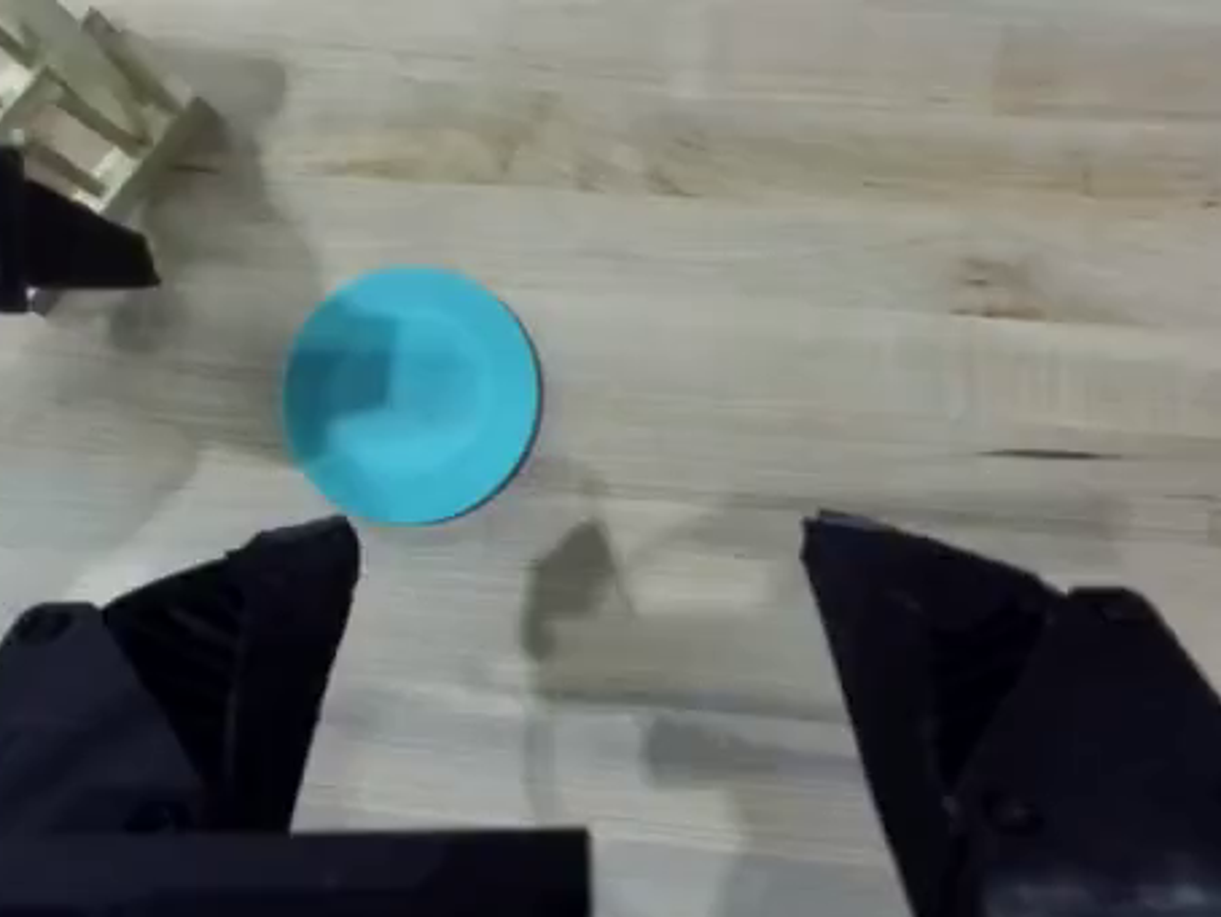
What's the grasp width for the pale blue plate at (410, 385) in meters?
roughly 0.11 m
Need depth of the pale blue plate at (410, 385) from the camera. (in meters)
roughly 0.43 m
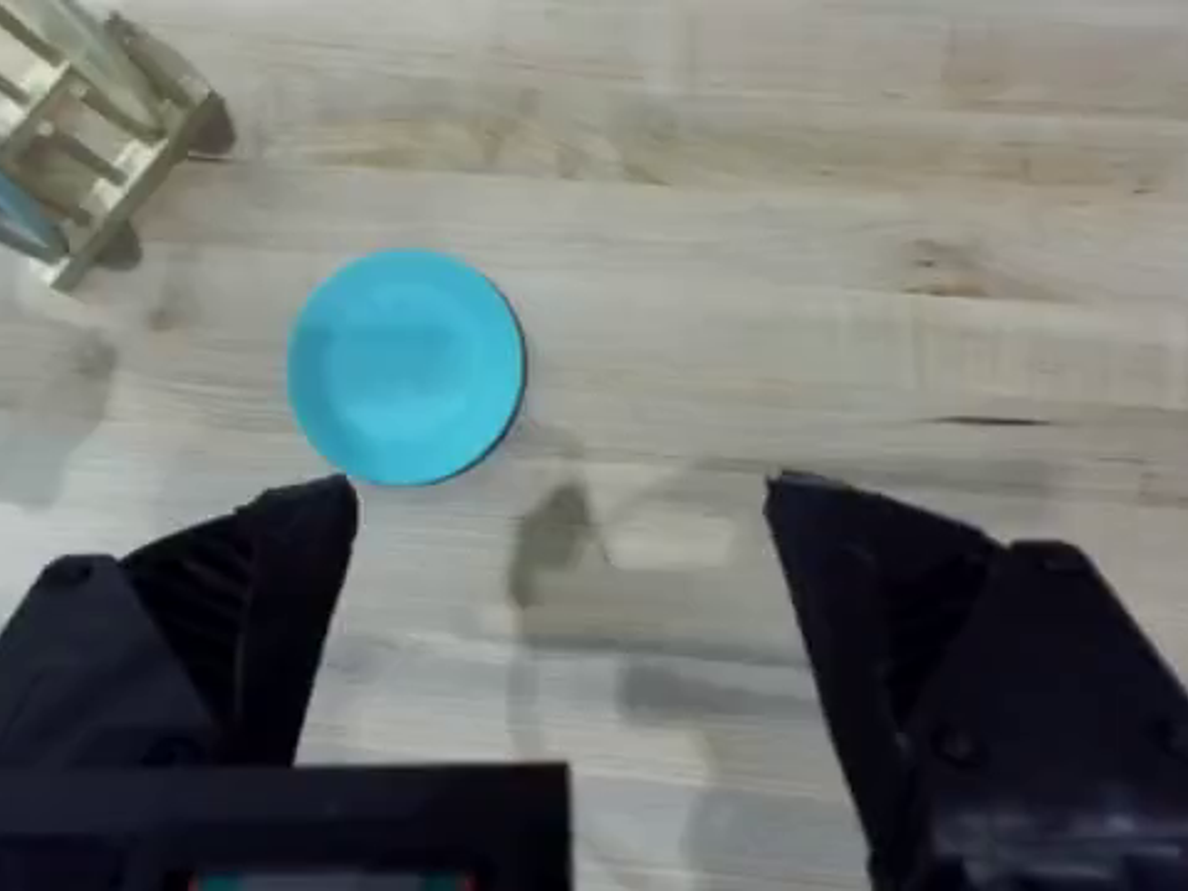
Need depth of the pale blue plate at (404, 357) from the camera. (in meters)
roughly 0.44 m
